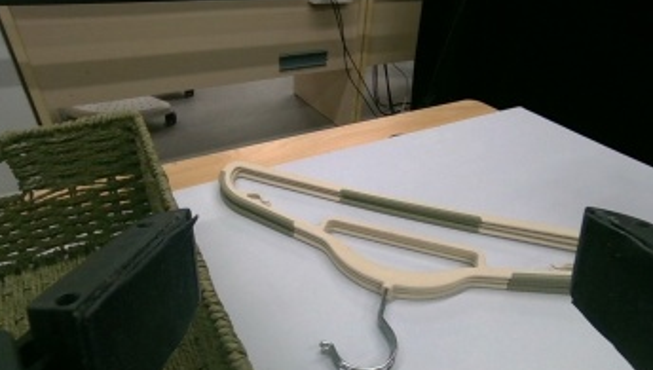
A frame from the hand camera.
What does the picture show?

A cream hanger with a metal hook lies on a white surface beside a green woven basket, with two black gripper fingers in view.

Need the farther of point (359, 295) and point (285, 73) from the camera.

Point (285, 73).

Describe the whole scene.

A cream hanger with grey-green strips lies on a white sheet covering a wooden table, and a green woven basket stands to its left. Black gripper fingers show at the left and right of the view. Behind the table are pale furniture, some dangling cables and a grey floor.

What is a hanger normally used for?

It is used to hang up clothes.

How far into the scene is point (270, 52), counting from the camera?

156.0 cm.

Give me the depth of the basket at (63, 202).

33.5 cm.

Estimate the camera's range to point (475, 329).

31.6 cm.

